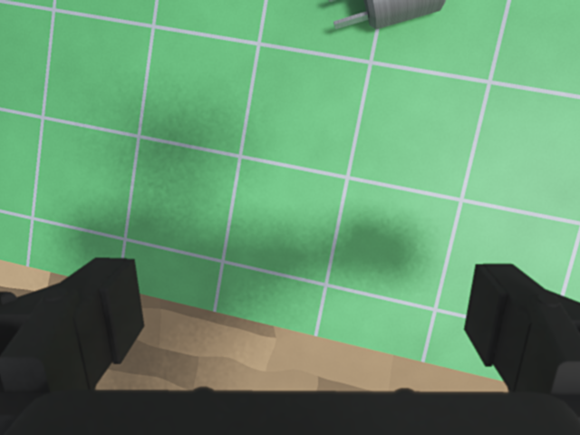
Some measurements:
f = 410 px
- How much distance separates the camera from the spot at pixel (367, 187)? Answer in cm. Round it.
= 21
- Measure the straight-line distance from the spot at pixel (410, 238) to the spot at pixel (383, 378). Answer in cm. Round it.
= 8
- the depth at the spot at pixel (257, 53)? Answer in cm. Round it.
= 21
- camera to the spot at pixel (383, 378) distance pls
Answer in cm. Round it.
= 22
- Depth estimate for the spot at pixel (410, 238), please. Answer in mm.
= 206
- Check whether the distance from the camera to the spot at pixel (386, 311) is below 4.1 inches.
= No.
